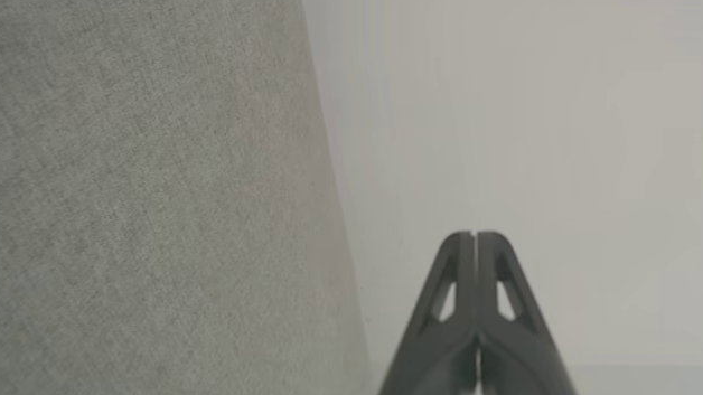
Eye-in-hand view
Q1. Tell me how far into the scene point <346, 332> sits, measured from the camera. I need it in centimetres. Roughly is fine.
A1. Maybe 50 centimetres.

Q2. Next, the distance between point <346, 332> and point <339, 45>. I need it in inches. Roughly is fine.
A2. It comes to 10 inches.

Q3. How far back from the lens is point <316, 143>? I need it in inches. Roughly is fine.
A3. Roughly 16 inches from the viewpoint.

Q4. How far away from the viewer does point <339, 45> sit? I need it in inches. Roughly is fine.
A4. About 21 inches from the camera.

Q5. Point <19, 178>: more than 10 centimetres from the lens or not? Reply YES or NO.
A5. YES.

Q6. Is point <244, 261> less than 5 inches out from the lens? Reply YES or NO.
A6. NO.

